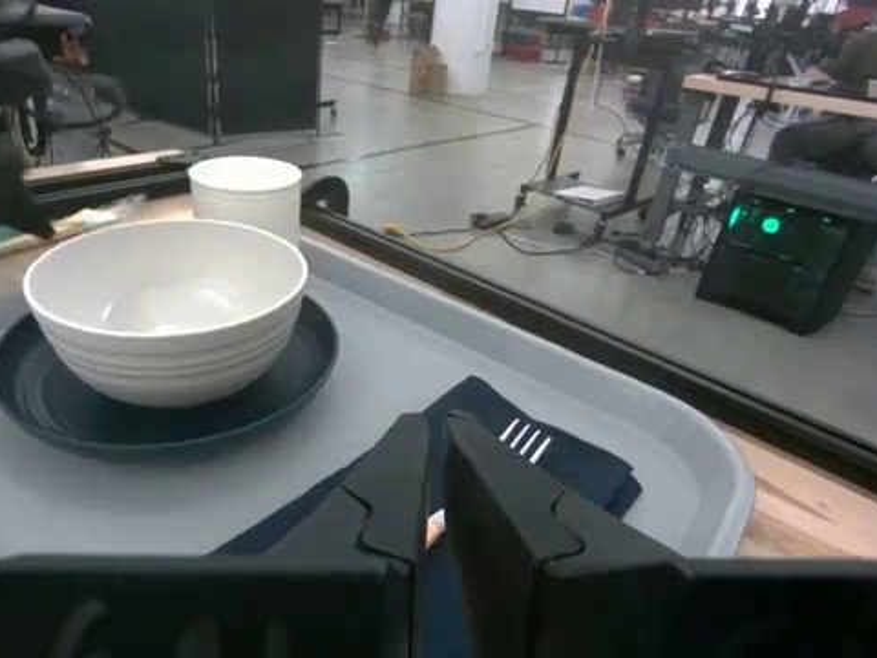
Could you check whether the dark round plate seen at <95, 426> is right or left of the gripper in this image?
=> left
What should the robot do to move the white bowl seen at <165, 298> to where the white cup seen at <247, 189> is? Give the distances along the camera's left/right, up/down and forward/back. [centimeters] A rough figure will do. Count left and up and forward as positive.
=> -4, +8, +5
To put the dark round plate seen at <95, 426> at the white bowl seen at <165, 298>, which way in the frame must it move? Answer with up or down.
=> up
